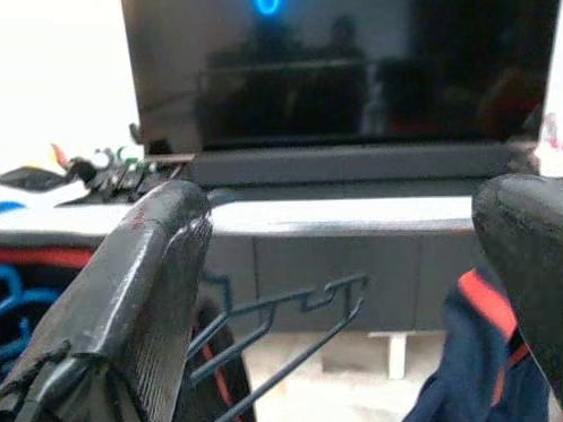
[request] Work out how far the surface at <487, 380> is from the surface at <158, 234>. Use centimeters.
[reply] About 27 cm.
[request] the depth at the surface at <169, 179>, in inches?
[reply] About 46 in.
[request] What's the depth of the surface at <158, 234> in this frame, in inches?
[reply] About 3 in.
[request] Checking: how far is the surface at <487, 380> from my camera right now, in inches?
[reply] About 11 in.
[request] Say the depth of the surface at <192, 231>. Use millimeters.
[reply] About 82 mm.
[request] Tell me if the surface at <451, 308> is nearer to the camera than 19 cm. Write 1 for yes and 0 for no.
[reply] 0
